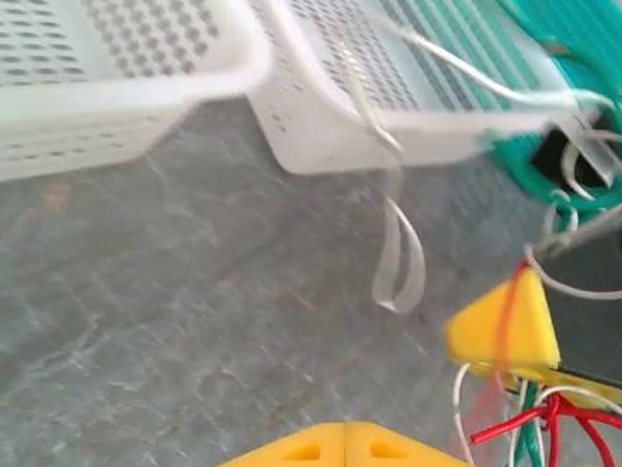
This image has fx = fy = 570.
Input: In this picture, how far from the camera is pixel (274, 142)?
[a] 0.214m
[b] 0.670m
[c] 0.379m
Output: c
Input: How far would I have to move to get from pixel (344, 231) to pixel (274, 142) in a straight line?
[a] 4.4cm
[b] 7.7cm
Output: b
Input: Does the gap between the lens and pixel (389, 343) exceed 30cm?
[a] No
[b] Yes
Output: b
